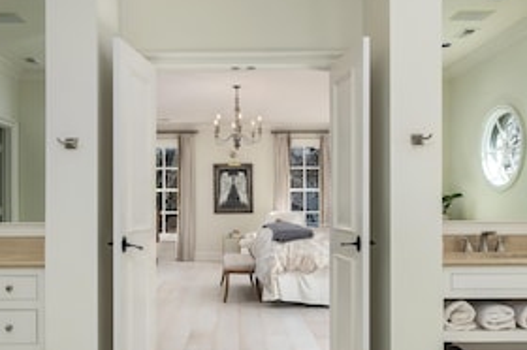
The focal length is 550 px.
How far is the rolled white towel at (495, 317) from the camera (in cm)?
301.0
